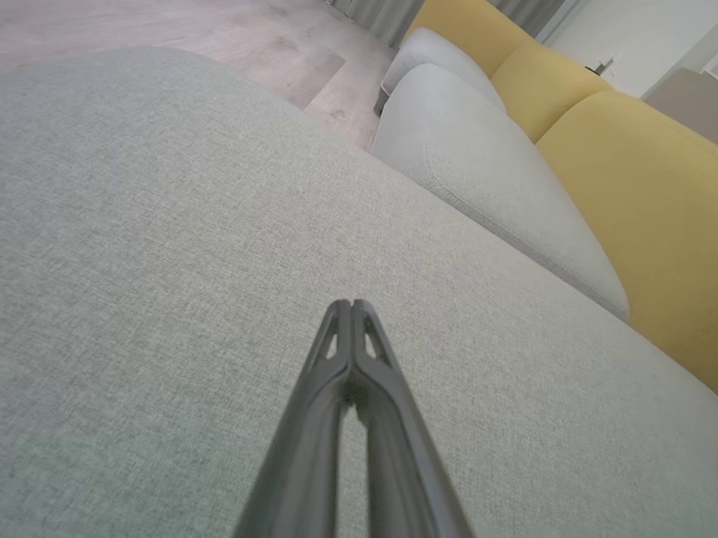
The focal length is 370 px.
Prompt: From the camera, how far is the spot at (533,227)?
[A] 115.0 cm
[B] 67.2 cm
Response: [B] 67.2 cm

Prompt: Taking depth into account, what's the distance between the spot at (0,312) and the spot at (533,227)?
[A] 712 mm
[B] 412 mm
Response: [A] 712 mm

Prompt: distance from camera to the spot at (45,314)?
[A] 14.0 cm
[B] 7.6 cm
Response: [A] 14.0 cm

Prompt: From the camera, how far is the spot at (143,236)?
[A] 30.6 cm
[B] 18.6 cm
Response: [B] 18.6 cm

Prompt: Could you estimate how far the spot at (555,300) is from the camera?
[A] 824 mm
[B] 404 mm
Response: [B] 404 mm

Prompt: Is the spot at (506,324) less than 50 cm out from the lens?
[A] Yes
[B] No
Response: [A] Yes

